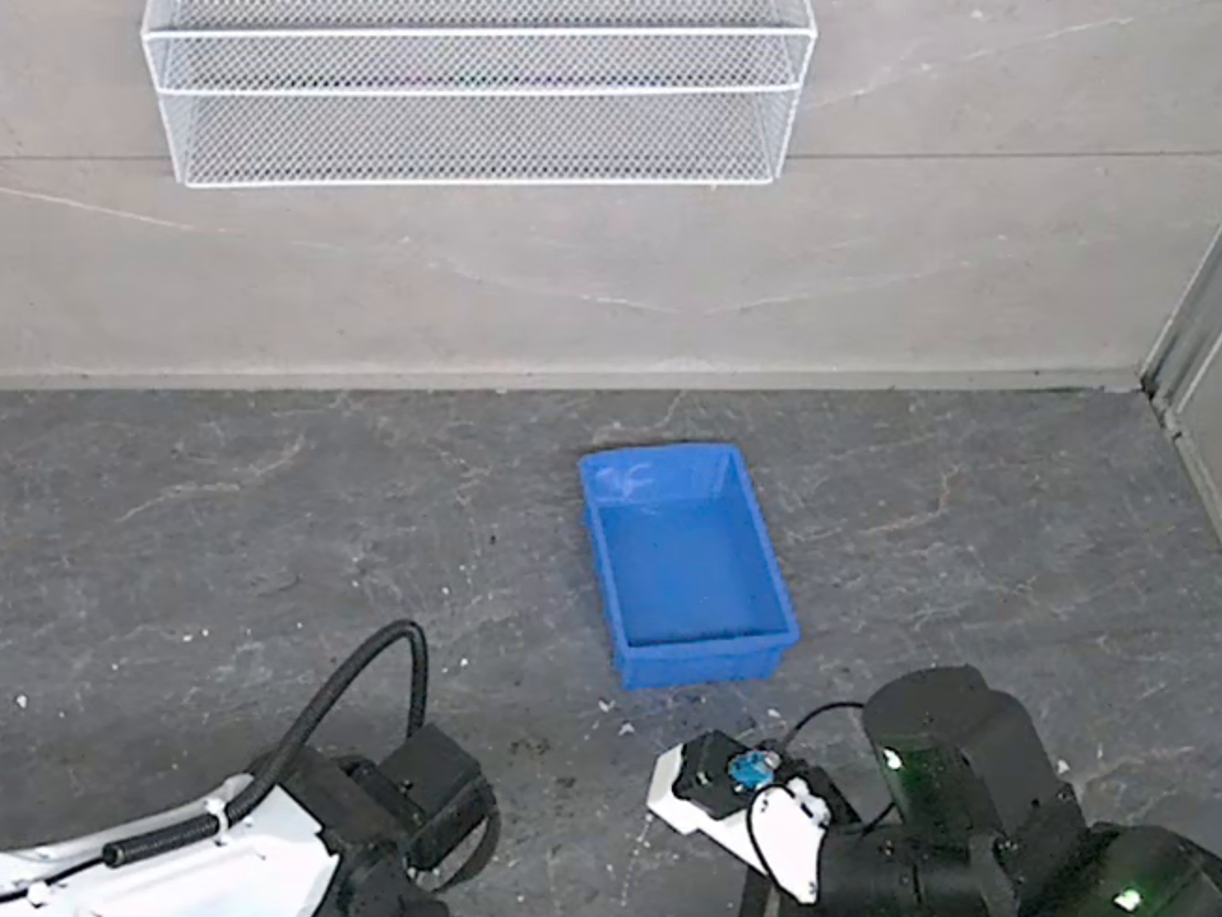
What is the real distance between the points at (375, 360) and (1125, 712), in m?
0.69
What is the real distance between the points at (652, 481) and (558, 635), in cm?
16.6
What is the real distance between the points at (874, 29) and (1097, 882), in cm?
67.3
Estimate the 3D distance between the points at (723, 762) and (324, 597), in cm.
51.3
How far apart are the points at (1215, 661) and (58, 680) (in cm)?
89.0
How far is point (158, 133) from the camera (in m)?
0.93
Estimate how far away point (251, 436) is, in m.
1.20
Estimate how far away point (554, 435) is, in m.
1.20
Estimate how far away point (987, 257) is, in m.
1.18
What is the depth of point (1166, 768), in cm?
99.6
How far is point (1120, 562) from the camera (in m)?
1.11
